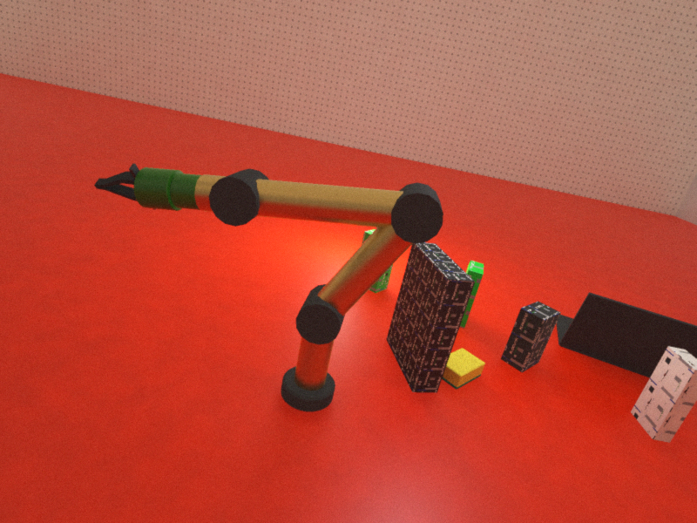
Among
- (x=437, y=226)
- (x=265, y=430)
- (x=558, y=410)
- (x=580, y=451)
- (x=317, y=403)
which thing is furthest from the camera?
(x=558, y=410)

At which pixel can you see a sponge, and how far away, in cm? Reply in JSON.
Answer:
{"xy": [462, 369], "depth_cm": 96.8}

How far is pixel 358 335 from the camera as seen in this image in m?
1.089

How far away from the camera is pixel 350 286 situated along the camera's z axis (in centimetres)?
71.6

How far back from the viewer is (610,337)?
1161 millimetres

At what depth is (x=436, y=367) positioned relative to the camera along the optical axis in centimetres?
90.1

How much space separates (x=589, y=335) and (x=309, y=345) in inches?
33.55

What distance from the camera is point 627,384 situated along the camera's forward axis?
3.685 feet

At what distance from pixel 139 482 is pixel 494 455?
60.4cm

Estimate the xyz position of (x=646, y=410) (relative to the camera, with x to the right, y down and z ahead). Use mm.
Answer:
(676, 339, 961)

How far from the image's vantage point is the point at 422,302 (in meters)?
0.908

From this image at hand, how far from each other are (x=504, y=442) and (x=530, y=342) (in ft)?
0.996

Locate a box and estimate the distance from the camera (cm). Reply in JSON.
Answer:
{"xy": [530, 336], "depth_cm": 104.8}

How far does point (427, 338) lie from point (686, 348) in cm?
73.5

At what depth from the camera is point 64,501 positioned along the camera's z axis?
0.564 meters

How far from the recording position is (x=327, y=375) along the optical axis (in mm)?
859

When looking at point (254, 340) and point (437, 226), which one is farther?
point (254, 340)

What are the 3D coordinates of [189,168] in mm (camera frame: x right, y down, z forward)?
(-869, -507, 2317)
